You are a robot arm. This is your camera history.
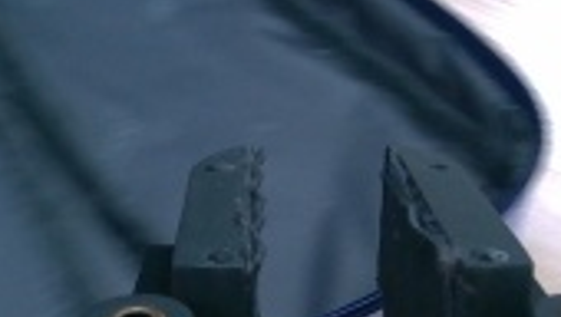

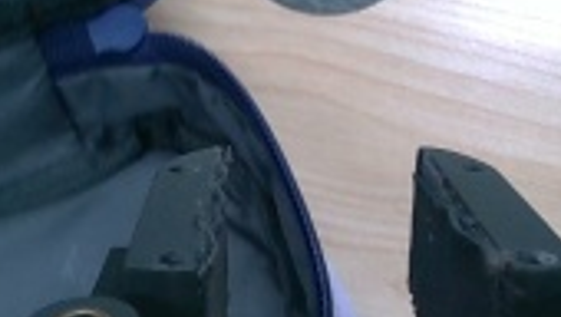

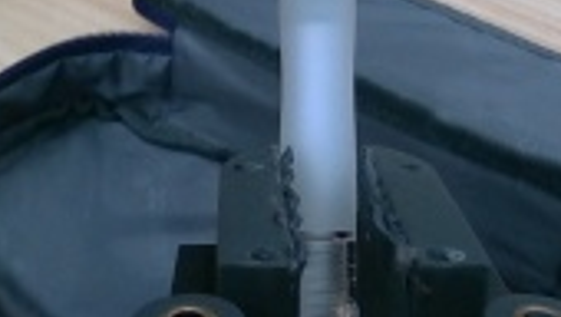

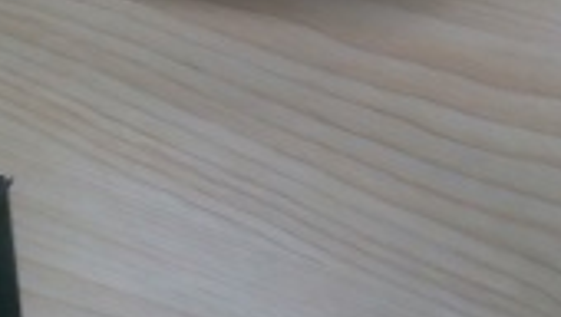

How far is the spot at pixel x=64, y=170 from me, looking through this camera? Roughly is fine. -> The depth is 19cm.
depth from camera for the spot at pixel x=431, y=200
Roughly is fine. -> The spot at pixel x=431, y=200 sits about 17cm away.
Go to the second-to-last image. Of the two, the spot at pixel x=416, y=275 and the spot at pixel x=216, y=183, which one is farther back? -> The spot at pixel x=216, y=183 is further away.
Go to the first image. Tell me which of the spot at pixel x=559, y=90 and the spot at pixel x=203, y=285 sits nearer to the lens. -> The spot at pixel x=203, y=285 sits closer.
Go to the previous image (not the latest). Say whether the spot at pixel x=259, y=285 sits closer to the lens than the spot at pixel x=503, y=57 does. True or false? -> true
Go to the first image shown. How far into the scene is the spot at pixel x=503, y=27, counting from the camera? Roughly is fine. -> Roughly 28cm.
